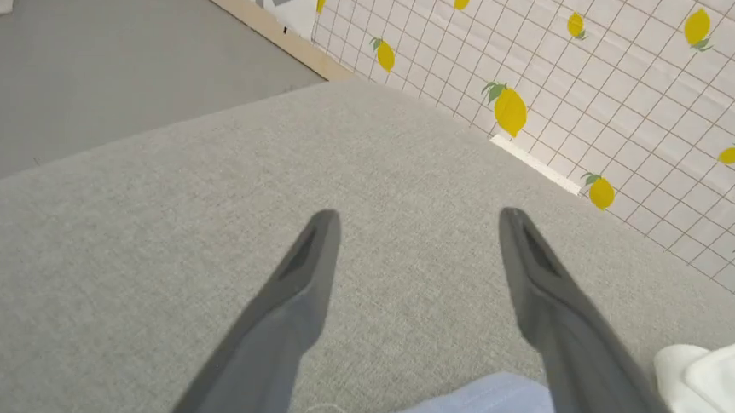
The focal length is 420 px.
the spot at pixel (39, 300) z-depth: 20 cm
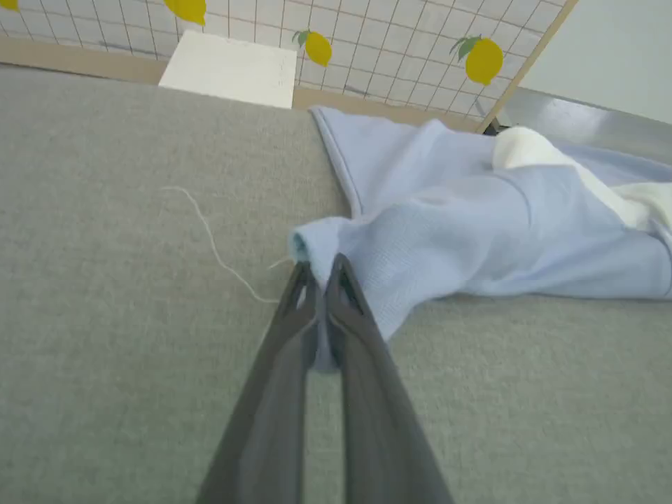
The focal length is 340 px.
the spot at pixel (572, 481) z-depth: 15 cm
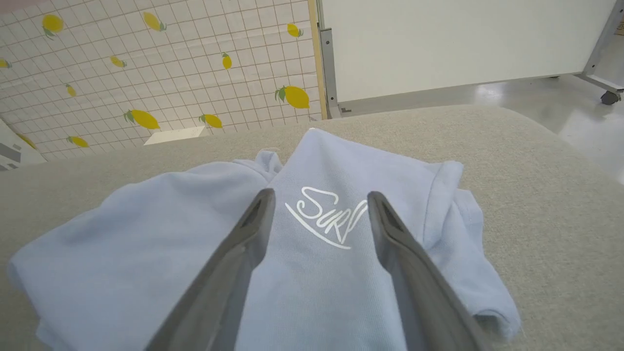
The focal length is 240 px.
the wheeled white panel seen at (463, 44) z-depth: 94 cm
